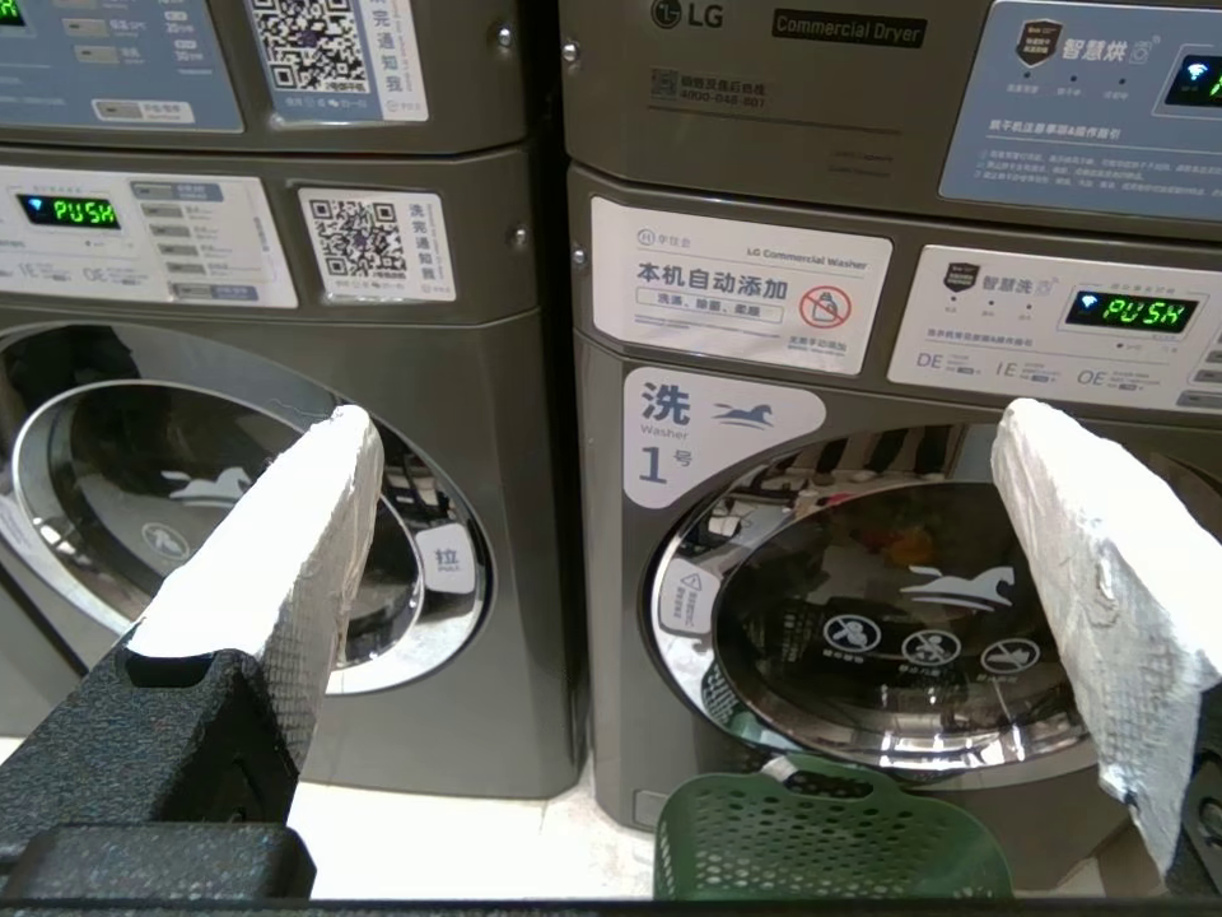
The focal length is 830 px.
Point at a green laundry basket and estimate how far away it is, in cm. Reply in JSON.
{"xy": [822, 834], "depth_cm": 94.8}
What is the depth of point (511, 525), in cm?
80.7
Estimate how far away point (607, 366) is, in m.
0.628
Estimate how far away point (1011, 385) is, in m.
0.554
